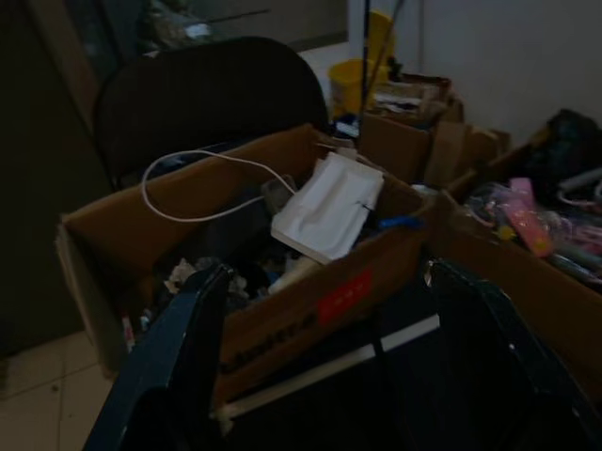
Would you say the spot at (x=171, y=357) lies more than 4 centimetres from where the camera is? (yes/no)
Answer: yes
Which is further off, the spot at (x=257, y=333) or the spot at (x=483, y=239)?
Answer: the spot at (x=483, y=239)
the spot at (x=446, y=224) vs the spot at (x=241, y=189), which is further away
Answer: the spot at (x=446, y=224)
